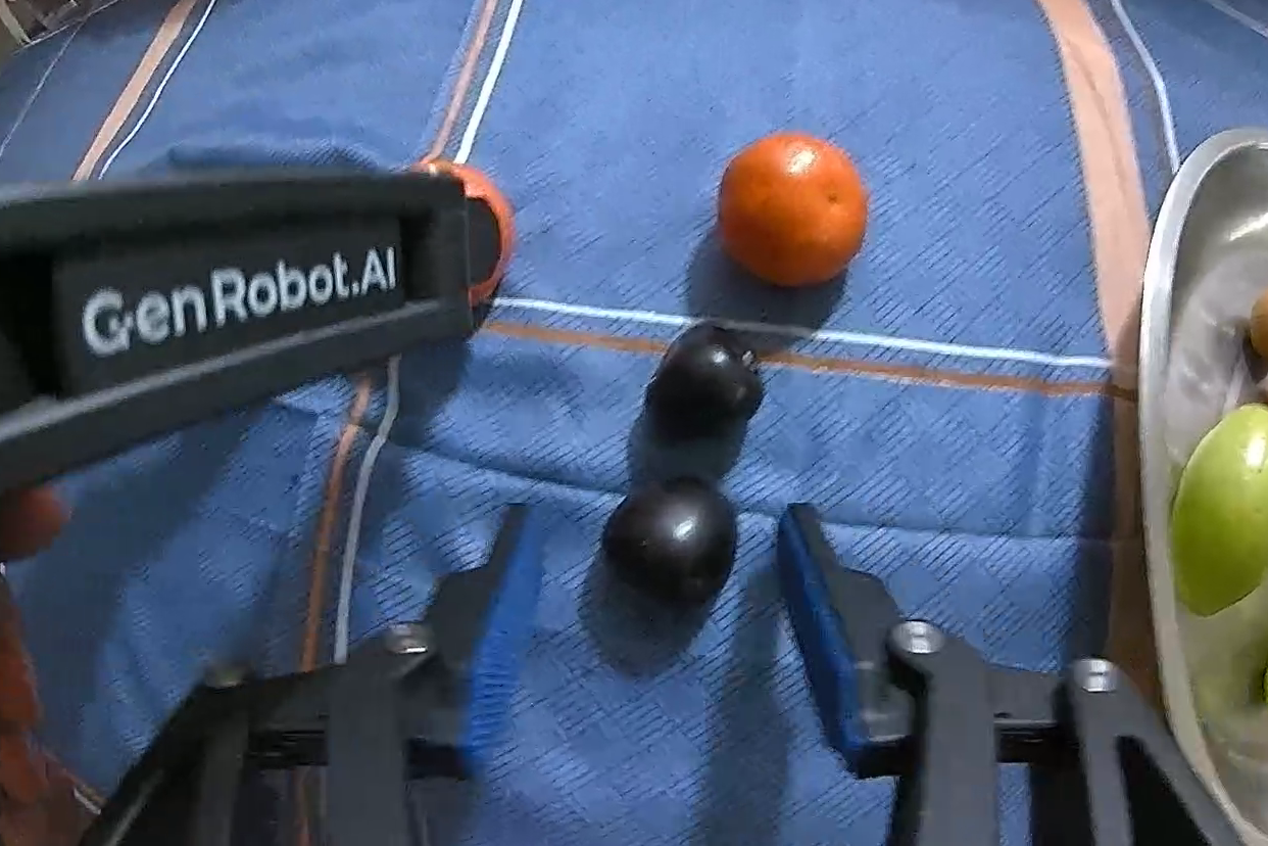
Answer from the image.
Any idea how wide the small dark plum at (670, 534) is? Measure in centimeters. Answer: 2.6 centimeters.
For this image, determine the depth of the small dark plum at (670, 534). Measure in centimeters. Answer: 12.0 centimeters.
